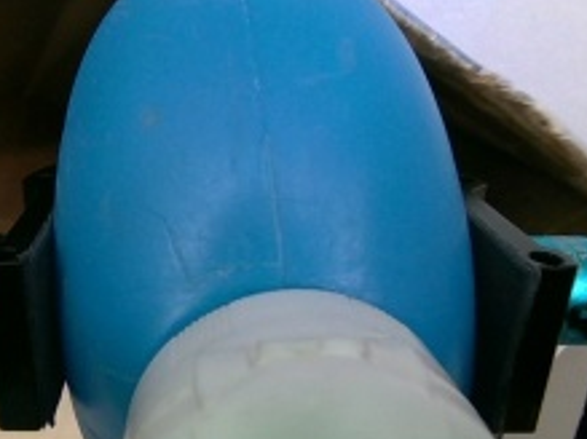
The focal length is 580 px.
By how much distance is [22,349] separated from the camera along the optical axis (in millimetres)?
80

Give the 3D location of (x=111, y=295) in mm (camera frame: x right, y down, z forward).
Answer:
(-26, 11, 80)

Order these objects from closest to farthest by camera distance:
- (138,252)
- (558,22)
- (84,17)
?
(138,252) < (84,17) < (558,22)

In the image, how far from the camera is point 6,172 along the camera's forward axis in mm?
178

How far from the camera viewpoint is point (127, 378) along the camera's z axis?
7.9cm

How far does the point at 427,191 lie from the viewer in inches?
3.59

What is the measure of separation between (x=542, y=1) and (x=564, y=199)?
0.18 meters

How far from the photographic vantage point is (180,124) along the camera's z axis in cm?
8.2

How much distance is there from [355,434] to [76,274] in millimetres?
48

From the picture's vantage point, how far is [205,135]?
3.22 inches

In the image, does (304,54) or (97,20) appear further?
(97,20)

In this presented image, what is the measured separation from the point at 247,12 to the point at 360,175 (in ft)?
0.10

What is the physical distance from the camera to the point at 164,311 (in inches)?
3.04

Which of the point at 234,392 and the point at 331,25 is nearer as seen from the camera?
the point at 234,392

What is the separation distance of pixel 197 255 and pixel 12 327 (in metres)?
0.03

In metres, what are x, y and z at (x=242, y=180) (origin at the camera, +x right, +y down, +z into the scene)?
(-0.007, -0.005, 0.080)

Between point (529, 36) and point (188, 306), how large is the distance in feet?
0.81

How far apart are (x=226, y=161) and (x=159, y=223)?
0.042 ft

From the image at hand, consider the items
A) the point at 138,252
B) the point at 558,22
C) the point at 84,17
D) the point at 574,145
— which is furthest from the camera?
the point at 558,22

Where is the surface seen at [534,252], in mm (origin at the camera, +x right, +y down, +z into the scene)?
(34, 5, 91)

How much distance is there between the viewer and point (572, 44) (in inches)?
10.89

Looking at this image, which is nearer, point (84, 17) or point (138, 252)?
point (138, 252)

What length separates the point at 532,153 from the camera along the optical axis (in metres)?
0.12
